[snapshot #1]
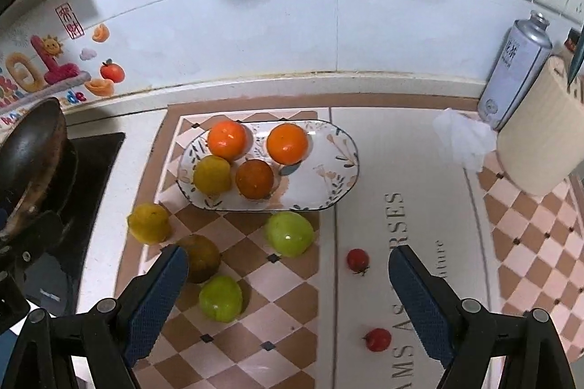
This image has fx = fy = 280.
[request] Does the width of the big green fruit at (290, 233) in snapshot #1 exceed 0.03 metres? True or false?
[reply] True
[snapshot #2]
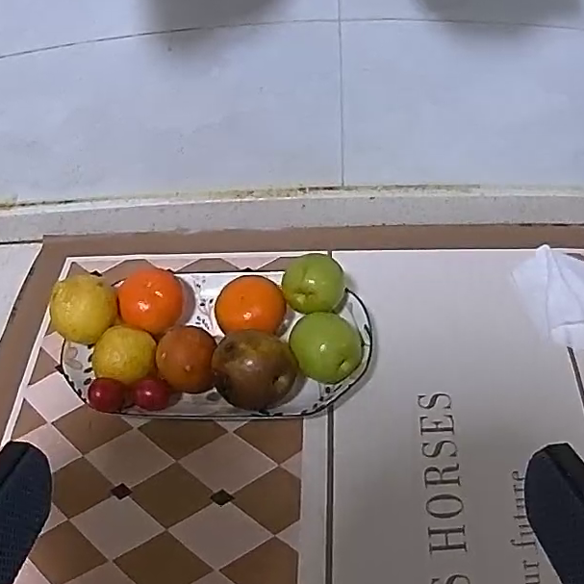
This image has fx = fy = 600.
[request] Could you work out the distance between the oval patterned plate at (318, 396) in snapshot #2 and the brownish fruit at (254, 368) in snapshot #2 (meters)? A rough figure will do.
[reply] About 0.07 metres
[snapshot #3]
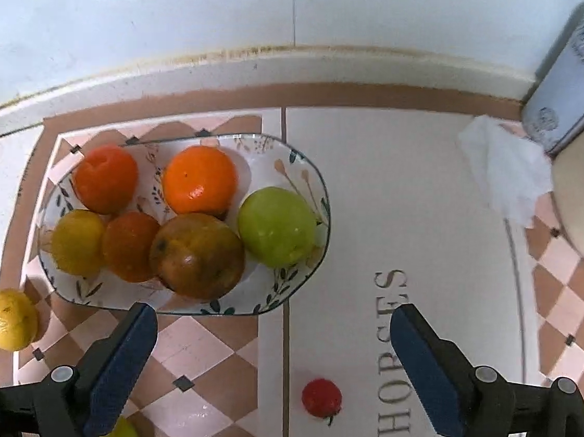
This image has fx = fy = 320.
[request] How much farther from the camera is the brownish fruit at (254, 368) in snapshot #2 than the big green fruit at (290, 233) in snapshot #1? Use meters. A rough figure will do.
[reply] 0.12 metres
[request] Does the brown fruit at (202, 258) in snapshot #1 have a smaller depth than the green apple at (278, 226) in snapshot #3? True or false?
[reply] False
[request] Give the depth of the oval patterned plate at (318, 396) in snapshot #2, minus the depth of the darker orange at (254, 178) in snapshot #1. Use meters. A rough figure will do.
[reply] 0.12 metres
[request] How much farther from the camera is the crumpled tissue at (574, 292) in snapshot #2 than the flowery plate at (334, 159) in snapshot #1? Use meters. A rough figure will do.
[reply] 0.12 metres
